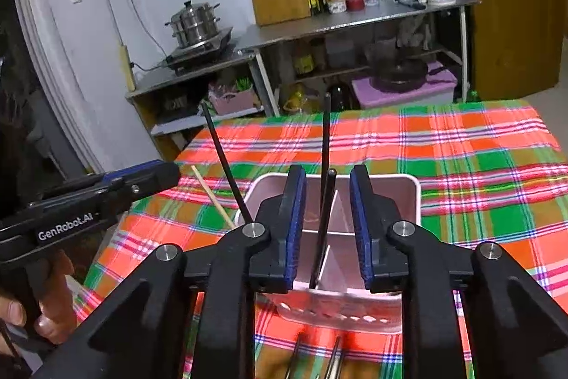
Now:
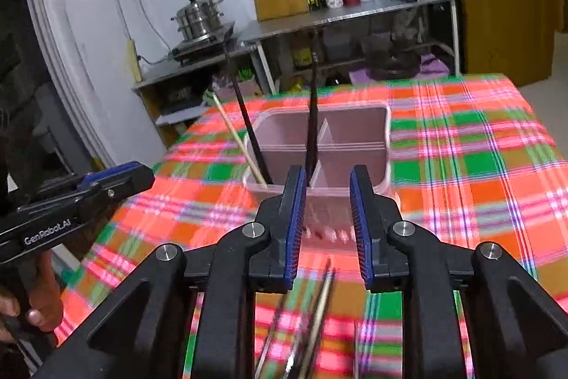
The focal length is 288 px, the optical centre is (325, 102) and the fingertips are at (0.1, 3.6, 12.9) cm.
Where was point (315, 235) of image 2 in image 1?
[323, 315]
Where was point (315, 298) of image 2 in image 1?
[324, 376]
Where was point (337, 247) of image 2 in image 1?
[346, 324]
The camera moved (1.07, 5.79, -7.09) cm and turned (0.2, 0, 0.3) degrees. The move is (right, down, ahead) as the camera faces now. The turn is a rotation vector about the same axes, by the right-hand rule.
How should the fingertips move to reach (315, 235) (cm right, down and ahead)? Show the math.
In image 1: (323, 315)
Lens distortion: too large to triangulate
Depth by eye ~ 29.4 cm
Right of the camera ~ -1.1 cm
Down from the camera ~ 14.7 cm
From the fingertips = (right, down, depth) - fingertips = (-1.1, 14.7, 29.4) - (0.1, 3.6, 12.9) = (-1.2, 11.1, 16.5) cm
Would the fingertips close on that exact spot? no
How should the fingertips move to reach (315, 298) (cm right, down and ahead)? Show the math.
In image 1: (324, 376)
Lens distortion: too large to triangulate
Depth by eye ~ 25.1 cm
Right of the camera ~ -1.0 cm
Down from the camera ~ 20.6 cm
From the fingertips = (right, down, depth) - fingertips = (-1.0, 20.6, 25.1) - (0.1, 3.6, 12.9) = (-1.1, 17.0, 12.2) cm
Would the fingertips close on that exact spot? no
